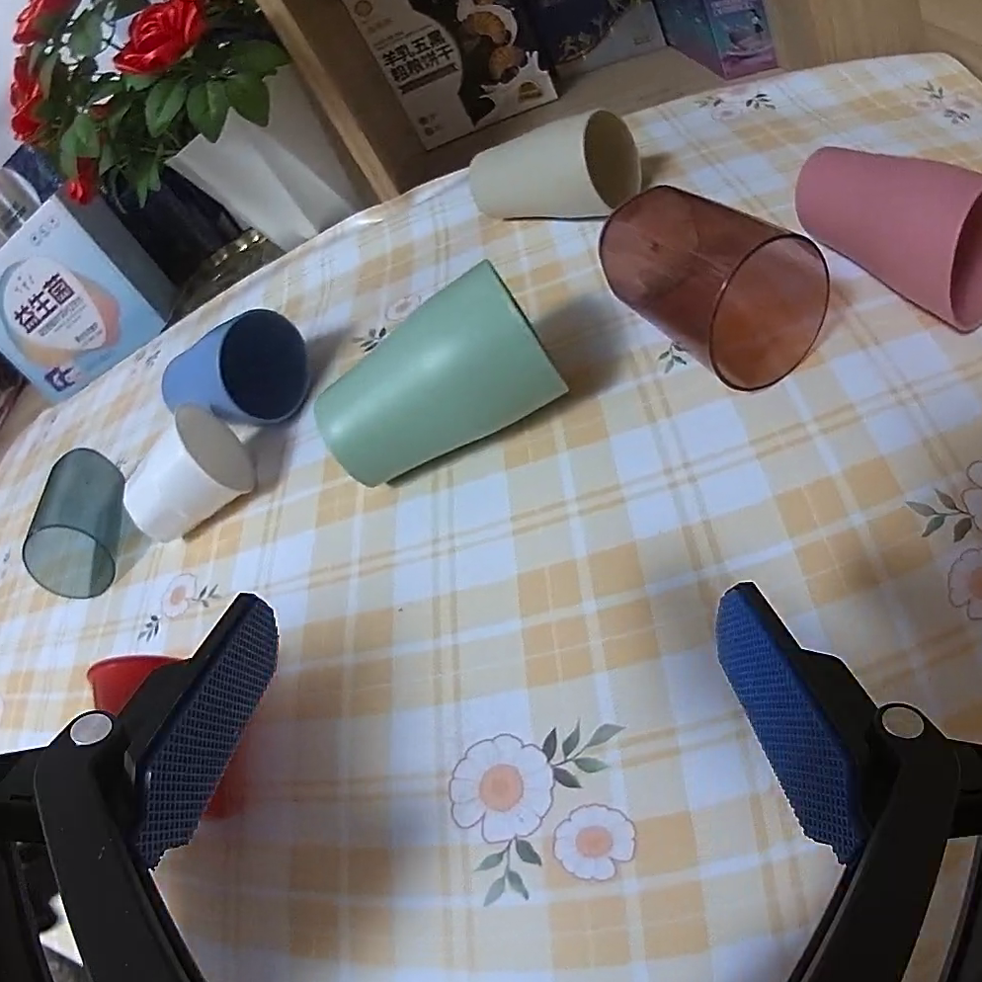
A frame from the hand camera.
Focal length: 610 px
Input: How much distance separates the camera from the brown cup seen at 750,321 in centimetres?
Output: around 24.1 centimeters
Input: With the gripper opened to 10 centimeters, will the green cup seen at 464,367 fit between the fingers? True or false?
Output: true
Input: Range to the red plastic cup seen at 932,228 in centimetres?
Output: around 18.9 centimeters
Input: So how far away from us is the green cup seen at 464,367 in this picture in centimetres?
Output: around 25.3 centimeters
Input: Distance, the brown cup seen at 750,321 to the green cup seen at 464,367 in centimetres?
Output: around 12.4 centimeters
